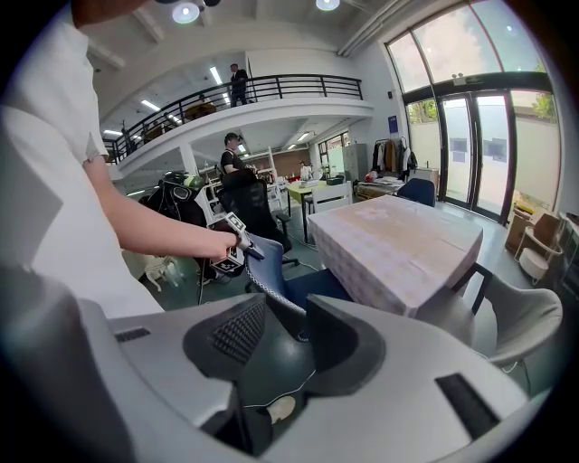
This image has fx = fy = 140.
Input: What's the distance from my viewpoint to point column 365, row 111? Use meters.
Output: From where the picture was taken, point column 365, row 111 is about 3.00m away.
Input: Going by depth from the camera, is the worktop at pixel column 398, row 250 the nearer one relative to point column 298, row 201? Return a boolean.
Output: true
Input: Can you see whether point column 256, row 188 or point column 344, row 256 is farther from the camera?
Output: In this photo, of point column 256, row 188 and point column 344, row 256, the more distant one is point column 256, row 188.
